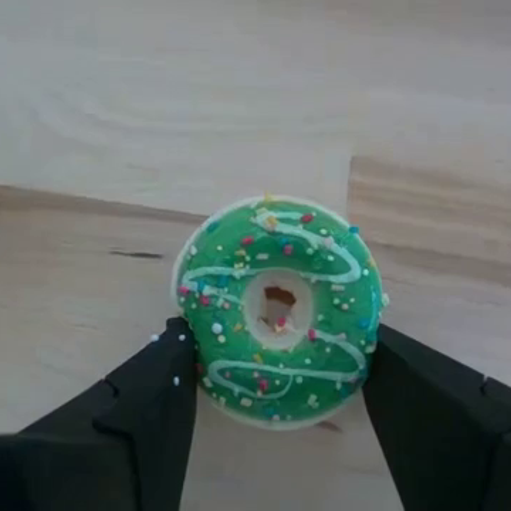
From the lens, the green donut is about 4 inches away.
